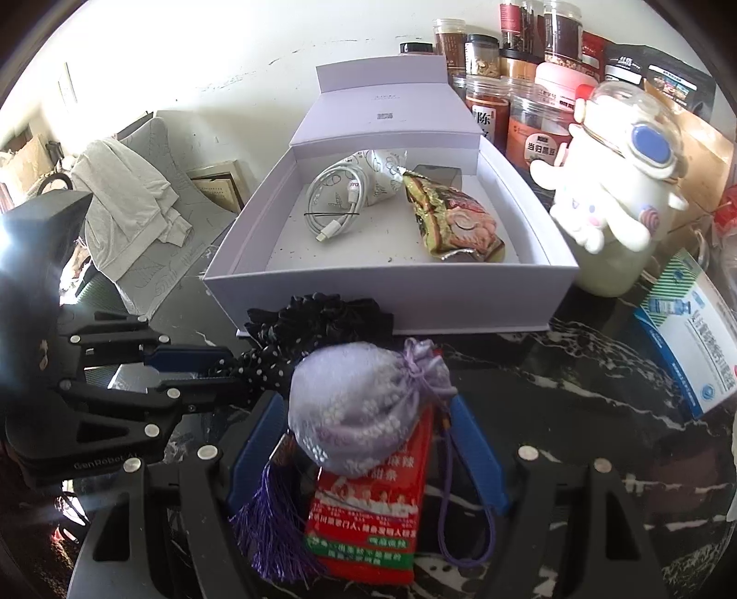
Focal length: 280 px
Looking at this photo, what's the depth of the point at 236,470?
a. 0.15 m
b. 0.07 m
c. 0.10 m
b.
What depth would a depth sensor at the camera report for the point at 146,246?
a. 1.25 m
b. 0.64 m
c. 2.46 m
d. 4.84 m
b.
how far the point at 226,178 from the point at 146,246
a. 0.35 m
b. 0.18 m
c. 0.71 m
a.
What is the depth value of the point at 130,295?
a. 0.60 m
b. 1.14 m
a.
